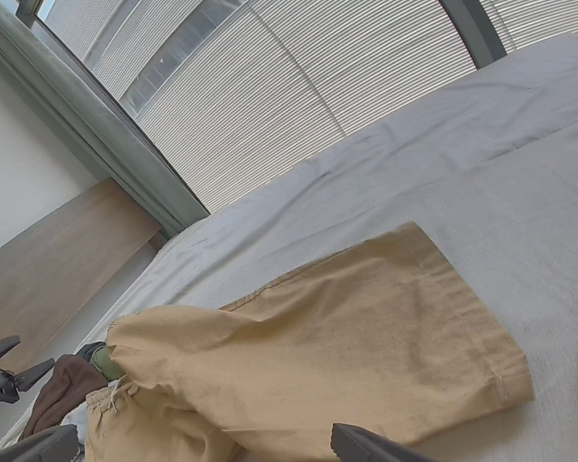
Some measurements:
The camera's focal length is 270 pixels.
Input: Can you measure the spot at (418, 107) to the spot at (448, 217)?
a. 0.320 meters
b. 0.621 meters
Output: b
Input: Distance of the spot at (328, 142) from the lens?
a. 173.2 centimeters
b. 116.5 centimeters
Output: b
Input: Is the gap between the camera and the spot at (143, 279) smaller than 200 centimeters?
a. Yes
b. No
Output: a
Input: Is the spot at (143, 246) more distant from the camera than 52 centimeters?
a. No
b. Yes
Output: b
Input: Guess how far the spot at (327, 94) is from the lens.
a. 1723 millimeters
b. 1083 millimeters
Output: b
